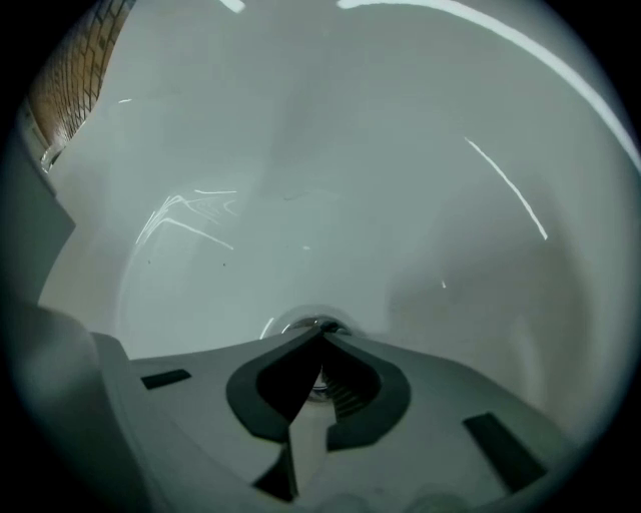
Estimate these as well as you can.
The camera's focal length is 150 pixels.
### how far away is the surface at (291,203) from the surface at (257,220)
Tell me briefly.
About 4.0 centimetres.

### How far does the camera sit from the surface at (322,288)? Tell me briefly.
11.9 centimetres or so.

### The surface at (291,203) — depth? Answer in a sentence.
I'd estimate 13.6 centimetres.

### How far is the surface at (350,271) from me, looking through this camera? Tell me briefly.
About 11.7 centimetres from the camera.

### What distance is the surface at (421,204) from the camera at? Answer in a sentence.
It's about 10.6 centimetres away.

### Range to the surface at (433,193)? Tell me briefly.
10.2 centimetres.

